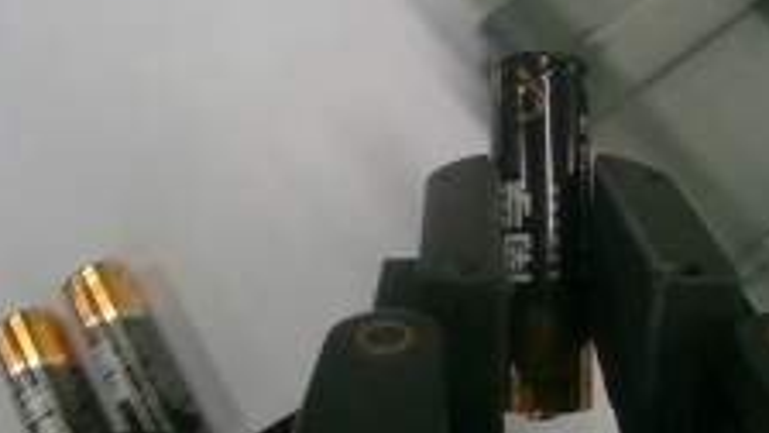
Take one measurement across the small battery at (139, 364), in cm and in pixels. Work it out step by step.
Real size ≈ 1.4 cm
Edges: (104, 382), (166, 351)
Size in the image = sqrt((166 - 104)^2 + (382 - 351)^2) = 69 px
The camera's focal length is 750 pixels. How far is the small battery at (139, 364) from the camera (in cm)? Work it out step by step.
Depth = focal length * real size / size in the image = 750 * 1.4 / 69 = 15.2 cm
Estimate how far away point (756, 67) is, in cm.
17.7
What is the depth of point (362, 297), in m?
0.17
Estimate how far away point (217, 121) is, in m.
0.19
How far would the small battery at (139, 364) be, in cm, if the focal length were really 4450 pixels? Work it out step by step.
Depth = focal length * real size / size in the image = 4450 * 1.4 / 69 = 90.3 cm
